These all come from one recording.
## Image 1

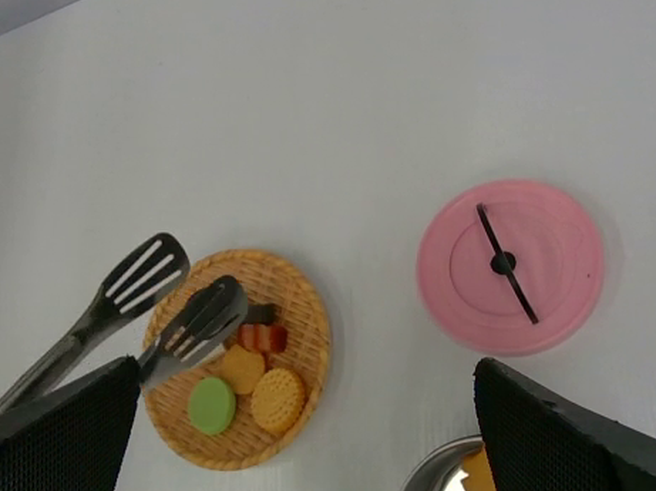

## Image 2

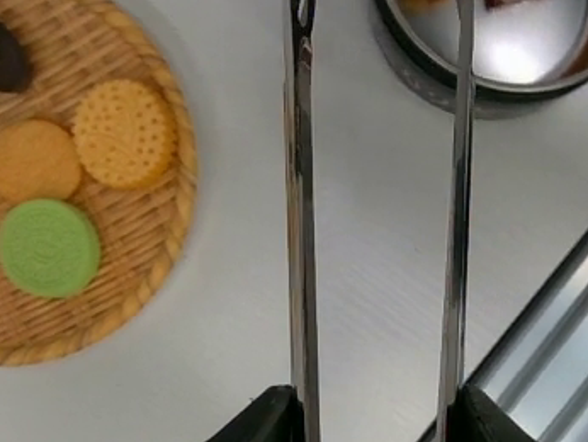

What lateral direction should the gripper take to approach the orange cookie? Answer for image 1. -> right
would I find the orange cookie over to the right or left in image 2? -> left
